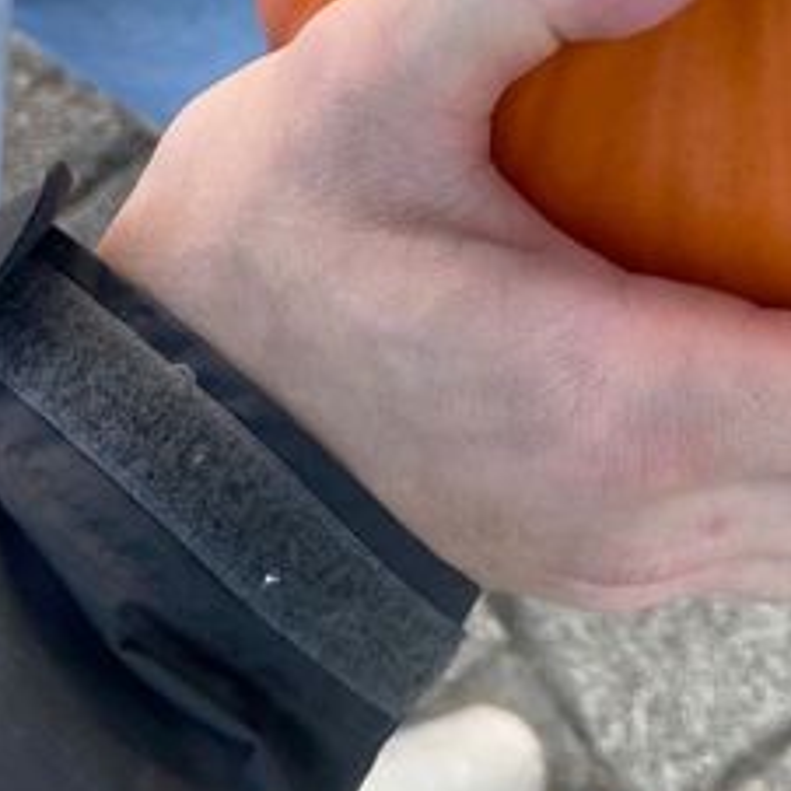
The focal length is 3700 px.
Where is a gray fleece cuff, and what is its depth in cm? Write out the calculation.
Position in the image: (222, 474)
Endpoints: (1, 281), (439, 666)
Size in the image = sqrt((439 - 1)^2 + (666 - 281)^2) = 583 px
True size: about 9.4 cm
Distance = focal length * true size / size in the image = 3700 * 9.4 / 583 = 59.7 cm
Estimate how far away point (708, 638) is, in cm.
104.3
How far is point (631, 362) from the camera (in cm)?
59.5
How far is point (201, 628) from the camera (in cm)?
59.6
